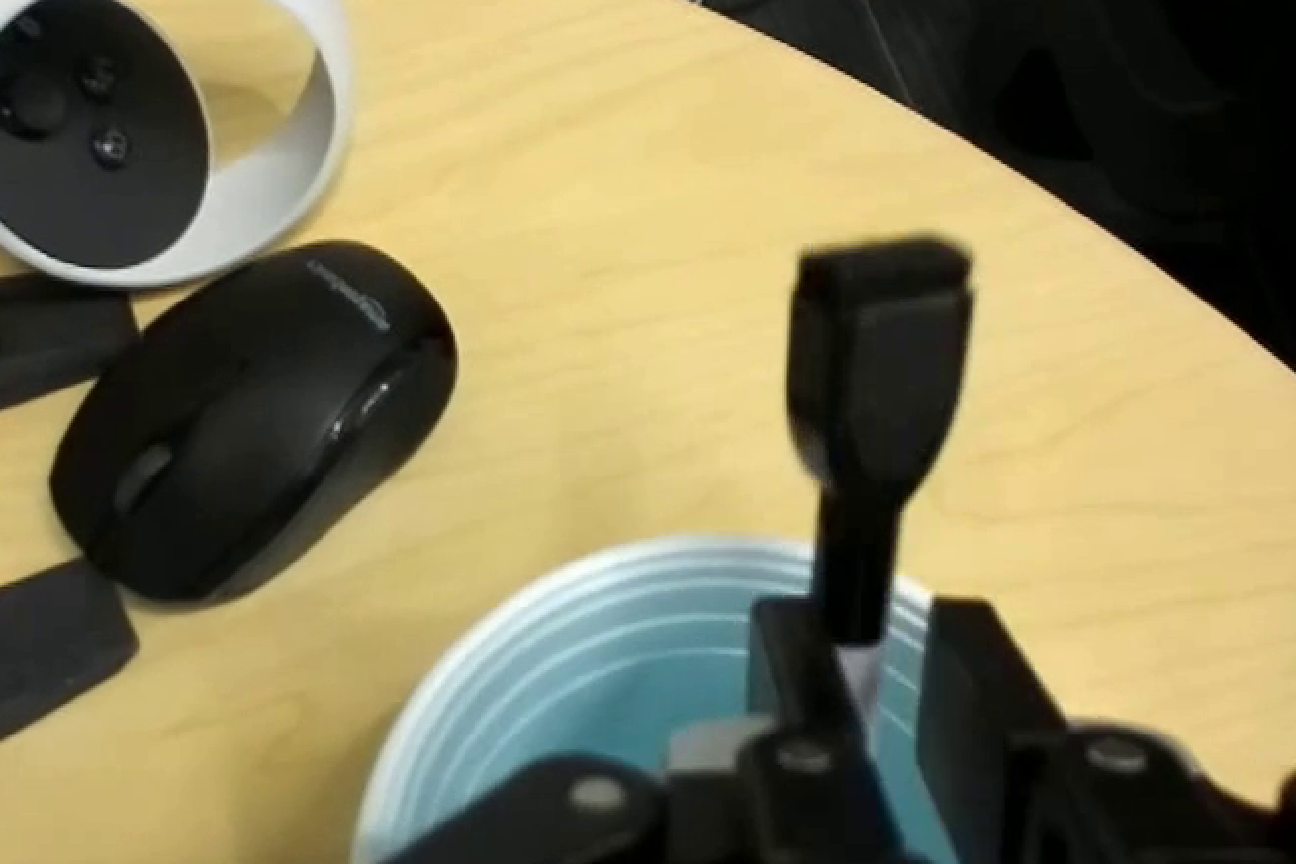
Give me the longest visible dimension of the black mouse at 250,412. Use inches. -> Around 3.7 in
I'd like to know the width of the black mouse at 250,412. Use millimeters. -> Around 59 mm
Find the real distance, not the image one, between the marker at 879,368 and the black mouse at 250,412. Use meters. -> Around 0.186 m
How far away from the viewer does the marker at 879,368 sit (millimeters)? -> Around 149 mm
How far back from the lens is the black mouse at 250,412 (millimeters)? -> Around 304 mm
